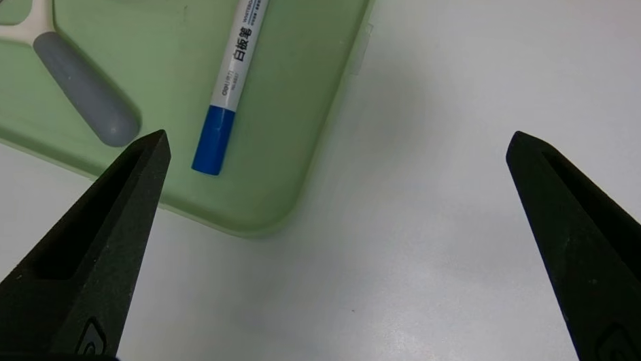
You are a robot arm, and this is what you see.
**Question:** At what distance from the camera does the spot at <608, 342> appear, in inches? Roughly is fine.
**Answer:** Roughly 3 inches.

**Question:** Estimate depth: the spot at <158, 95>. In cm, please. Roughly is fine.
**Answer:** Roughly 26 centimeters.

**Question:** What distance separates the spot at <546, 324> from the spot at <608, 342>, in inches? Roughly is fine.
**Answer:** Roughly 8 inches.

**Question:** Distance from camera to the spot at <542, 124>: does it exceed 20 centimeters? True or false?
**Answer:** True.

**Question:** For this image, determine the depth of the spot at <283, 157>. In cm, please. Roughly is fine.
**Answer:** Roughly 26 centimeters.

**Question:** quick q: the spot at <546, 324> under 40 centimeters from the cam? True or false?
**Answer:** True.

